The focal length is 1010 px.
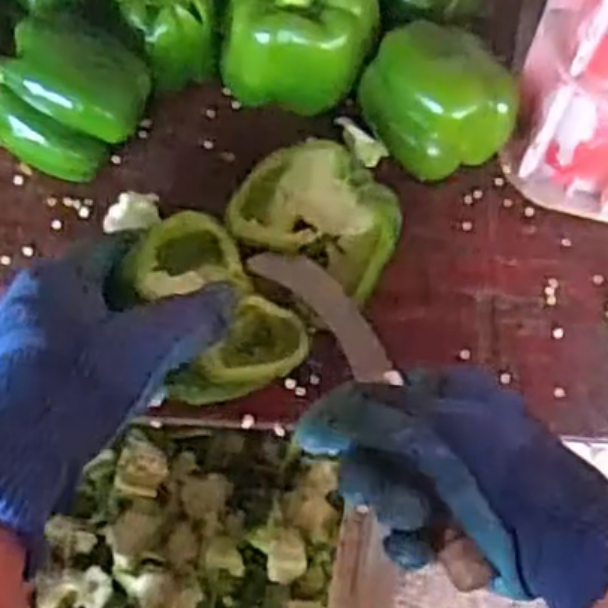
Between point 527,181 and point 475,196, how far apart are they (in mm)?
28

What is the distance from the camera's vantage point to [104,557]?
736 mm

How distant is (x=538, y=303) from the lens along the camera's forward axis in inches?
20.28

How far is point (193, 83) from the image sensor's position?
538 millimetres

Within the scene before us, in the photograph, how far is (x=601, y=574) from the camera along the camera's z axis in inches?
15.01

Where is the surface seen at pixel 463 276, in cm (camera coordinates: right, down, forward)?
(8.1, -1.4, 51.5)

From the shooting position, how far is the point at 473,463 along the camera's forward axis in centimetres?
40.1

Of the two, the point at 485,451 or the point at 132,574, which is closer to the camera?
the point at 485,451

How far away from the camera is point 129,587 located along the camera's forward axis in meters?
0.72

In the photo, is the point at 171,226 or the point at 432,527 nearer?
the point at 432,527

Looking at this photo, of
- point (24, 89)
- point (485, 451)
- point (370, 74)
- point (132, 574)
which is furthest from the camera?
point (132, 574)

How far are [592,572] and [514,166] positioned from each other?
0.22 m

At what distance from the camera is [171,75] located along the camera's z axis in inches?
20.50

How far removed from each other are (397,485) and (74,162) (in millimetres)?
220

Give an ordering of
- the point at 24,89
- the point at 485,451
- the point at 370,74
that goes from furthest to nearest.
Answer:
the point at 370,74, the point at 24,89, the point at 485,451

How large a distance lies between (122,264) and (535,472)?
198 millimetres

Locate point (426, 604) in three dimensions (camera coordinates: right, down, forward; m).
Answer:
(0.095, 0.234, 0.809)

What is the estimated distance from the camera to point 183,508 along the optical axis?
0.77 metres

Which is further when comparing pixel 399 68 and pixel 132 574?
pixel 132 574

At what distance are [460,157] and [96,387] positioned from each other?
0.757 ft

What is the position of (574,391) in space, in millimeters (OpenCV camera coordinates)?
(132, 42, 499)

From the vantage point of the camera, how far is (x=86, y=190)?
1.745 ft

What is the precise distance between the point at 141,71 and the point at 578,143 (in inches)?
8.55
